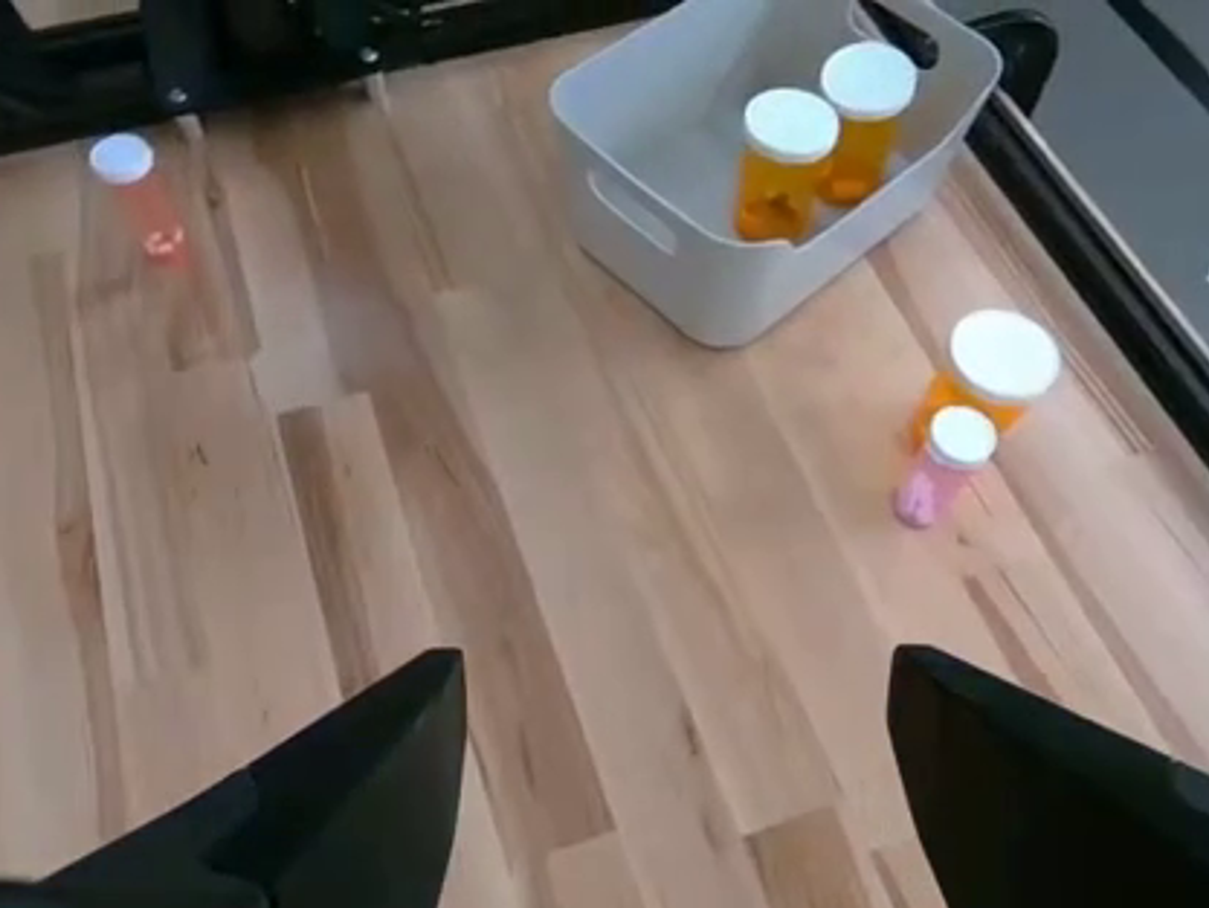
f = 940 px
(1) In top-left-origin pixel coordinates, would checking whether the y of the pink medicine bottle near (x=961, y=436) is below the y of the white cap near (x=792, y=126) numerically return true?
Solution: No
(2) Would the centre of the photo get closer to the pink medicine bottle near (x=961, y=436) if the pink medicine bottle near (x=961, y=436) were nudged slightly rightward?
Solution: No
